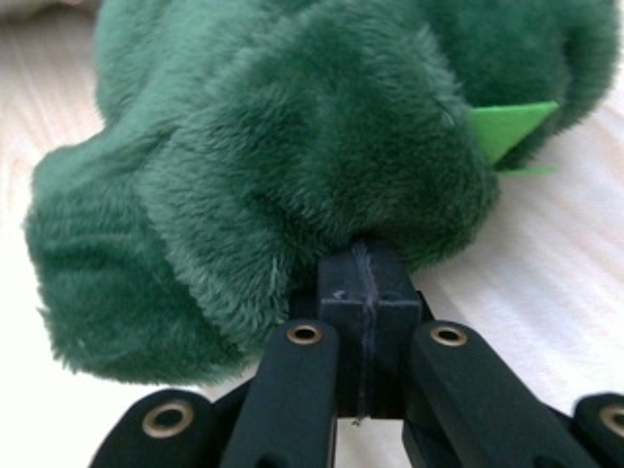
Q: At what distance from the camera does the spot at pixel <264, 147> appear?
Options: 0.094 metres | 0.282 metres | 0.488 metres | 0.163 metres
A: 0.094 metres
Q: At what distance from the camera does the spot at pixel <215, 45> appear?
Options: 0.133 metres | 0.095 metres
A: 0.095 metres
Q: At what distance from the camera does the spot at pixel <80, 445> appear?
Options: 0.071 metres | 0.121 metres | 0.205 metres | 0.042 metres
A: 0.121 metres
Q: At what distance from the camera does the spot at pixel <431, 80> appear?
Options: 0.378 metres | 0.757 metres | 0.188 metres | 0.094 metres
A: 0.094 metres
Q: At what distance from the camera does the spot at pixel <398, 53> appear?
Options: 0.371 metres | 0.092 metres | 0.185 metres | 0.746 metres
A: 0.092 metres
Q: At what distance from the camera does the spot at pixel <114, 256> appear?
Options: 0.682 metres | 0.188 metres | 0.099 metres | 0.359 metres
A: 0.099 metres
